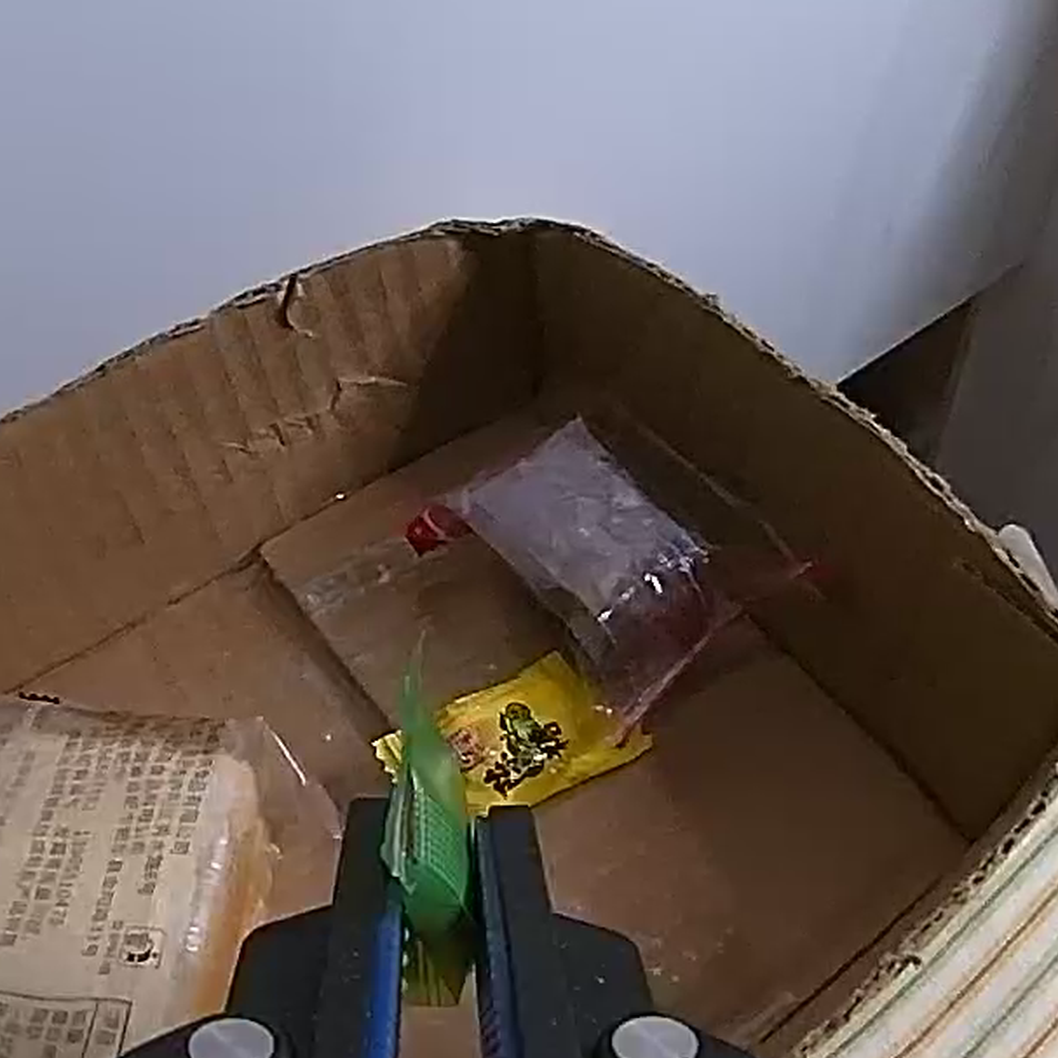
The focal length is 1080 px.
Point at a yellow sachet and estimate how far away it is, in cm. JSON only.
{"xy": [537, 732], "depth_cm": 19.9}
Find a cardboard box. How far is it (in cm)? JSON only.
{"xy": [867, 741], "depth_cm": 20.3}
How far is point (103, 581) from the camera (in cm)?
23.2
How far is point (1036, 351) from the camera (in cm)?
51.6
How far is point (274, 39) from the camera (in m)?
0.214
